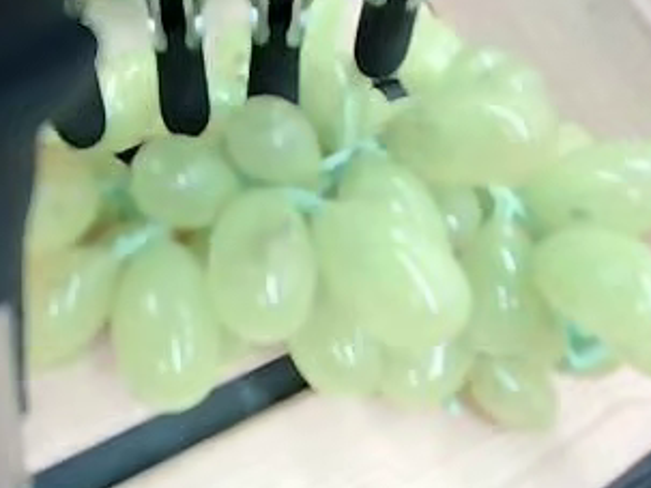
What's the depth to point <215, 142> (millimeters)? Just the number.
155
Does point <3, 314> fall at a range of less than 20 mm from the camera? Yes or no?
no
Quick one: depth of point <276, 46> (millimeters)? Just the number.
164
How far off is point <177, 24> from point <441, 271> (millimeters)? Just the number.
77
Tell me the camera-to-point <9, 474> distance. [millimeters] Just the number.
66
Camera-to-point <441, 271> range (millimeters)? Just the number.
147
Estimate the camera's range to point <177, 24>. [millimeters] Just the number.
146
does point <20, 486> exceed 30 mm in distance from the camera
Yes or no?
yes
